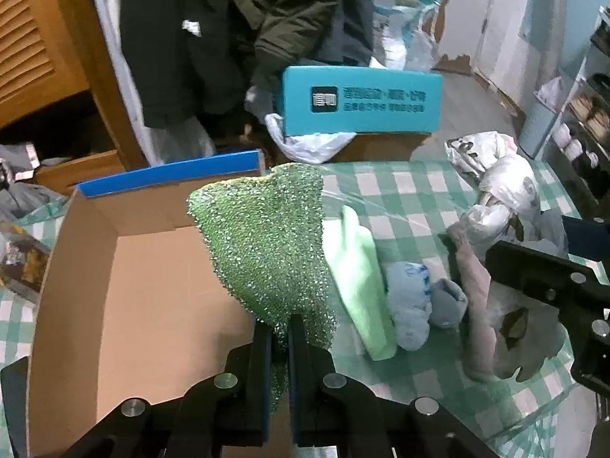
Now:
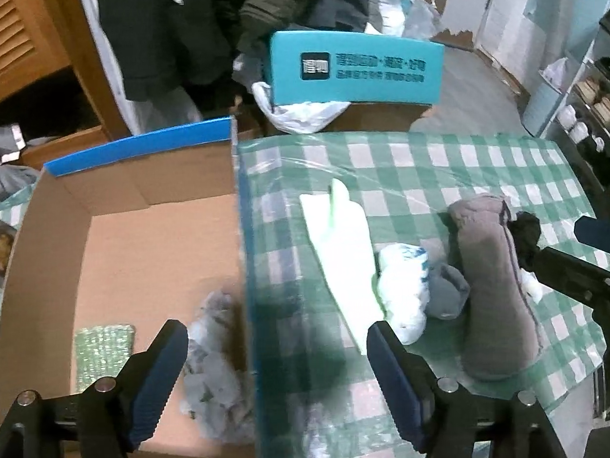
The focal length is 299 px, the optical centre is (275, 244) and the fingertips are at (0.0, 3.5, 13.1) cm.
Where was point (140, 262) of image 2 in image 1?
[165, 280]
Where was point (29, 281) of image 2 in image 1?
[62, 294]
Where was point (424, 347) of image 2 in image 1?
[428, 353]
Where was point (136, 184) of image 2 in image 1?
[164, 208]
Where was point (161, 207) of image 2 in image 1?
[186, 230]
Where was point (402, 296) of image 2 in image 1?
[407, 307]
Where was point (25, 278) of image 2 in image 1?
[58, 291]
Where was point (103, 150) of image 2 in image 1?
[135, 175]
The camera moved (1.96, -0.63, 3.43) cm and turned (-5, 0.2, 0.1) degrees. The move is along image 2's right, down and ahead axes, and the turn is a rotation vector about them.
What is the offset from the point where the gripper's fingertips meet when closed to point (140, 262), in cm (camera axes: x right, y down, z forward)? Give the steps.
In image 1: (165, 280)
Lens distortion: too large to triangulate
Depth ≈ 31.1 cm
Right of the camera ≈ -15.2 cm
Down from the camera ≈ 2.1 cm
From the fingertips = (right, down, depth) − fingertips = (-15.2, 2.1, 31.1) − (0.0, 3.5, 13.1) = (-15.2, -1.4, 18.0) cm
If I closed now, would that point be between the fingertips? no
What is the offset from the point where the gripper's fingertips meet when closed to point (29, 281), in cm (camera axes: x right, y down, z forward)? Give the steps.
In image 1: (62, 294)
Lens distortion: too large to triangulate
Depth ≈ 21.9 cm
Right of the camera ≈ -24.2 cm
Down from the camera ≈ 3.6 cm
From the fingertips = (right, down, depth) − fingertips = (-24.2, 3.6, 21.9) − (0.0, 3.5, 13.1) = (-24.2, 0.1, 8.8) cm
If I closed now, would that point be between the fingertips? no
